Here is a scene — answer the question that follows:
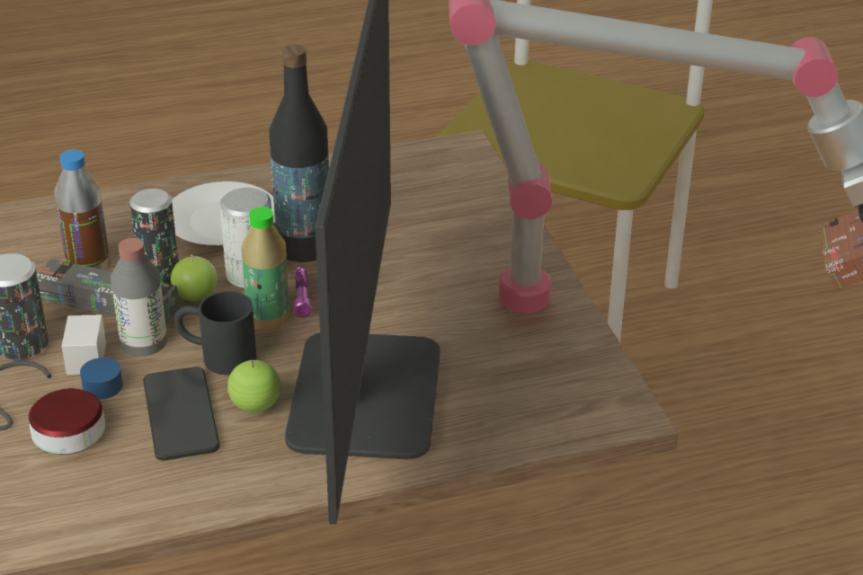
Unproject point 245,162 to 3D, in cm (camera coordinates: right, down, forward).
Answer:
(-45.6, -30.8, 383.5)

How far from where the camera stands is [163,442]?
180.4 centimetres

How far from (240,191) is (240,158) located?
1.849m

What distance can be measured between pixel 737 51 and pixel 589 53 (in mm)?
2480

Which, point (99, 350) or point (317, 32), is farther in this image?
point (317, 32)

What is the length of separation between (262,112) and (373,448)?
7.714ft

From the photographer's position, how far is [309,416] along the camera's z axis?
1840mm

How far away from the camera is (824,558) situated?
9.121 feet

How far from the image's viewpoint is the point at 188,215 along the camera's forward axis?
2186 millimetres

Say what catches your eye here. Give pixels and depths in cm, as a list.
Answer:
- bottle (81, 214): 201.9 cm
- box (83, 341): 189.2 cm

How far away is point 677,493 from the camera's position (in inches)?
114.57

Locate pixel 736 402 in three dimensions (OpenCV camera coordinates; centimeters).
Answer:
(61.0, 23.1, 311.9)

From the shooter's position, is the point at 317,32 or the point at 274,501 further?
the point at 317,32

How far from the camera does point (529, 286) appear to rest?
2005 mm

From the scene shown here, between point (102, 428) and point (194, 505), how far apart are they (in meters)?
0.165

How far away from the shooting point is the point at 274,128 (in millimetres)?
2006

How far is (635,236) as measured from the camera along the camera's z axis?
11.766ft

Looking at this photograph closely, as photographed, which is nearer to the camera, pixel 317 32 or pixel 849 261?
pixel 849 261
